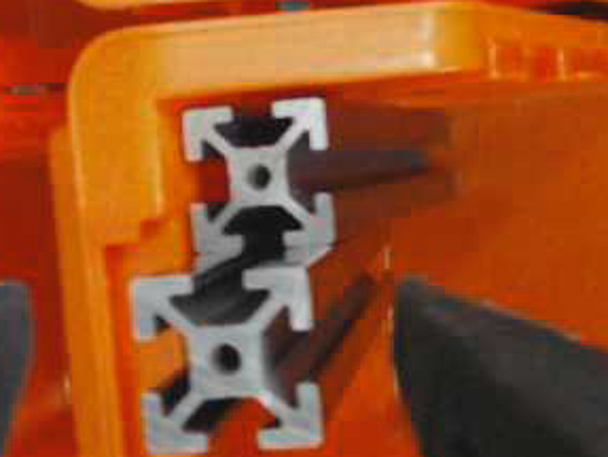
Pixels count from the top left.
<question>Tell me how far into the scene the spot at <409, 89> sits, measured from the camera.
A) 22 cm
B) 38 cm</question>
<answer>A)</answer>
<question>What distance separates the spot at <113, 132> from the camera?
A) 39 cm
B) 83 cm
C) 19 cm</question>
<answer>C)</answer>
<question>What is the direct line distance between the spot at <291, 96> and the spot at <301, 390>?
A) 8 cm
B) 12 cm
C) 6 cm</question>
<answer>C)</answer>
